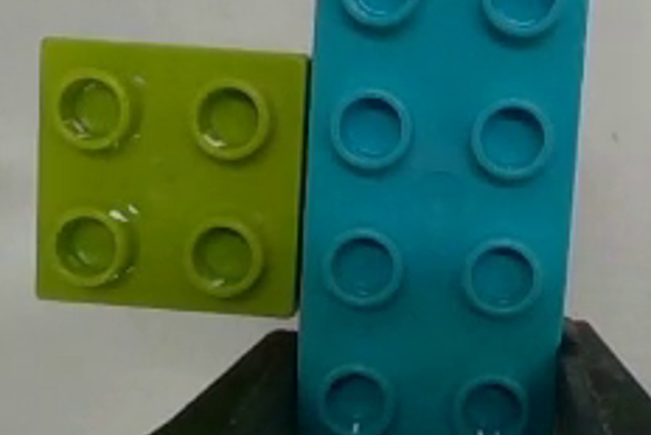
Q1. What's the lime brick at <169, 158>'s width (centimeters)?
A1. Approximately 3.1 cm.

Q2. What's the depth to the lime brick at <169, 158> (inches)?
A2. Approximately 5.1 in.

